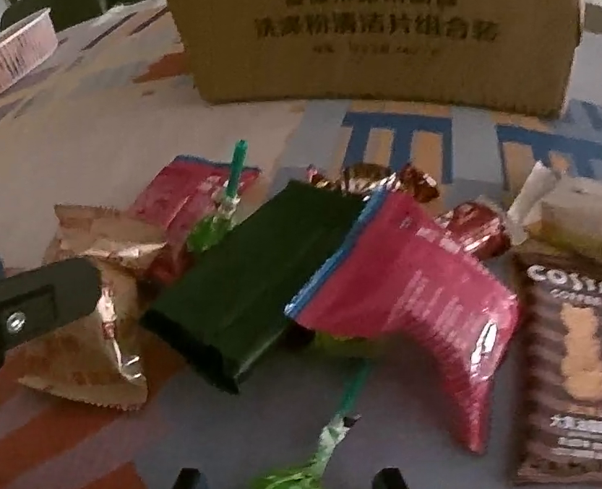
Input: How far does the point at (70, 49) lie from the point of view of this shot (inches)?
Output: 23.1
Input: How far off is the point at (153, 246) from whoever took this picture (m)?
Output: 0.165
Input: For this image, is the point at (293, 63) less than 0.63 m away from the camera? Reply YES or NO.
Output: YES.
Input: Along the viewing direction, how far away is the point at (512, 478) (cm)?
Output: 11.3
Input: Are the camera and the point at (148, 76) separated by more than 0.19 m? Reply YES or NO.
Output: YES.
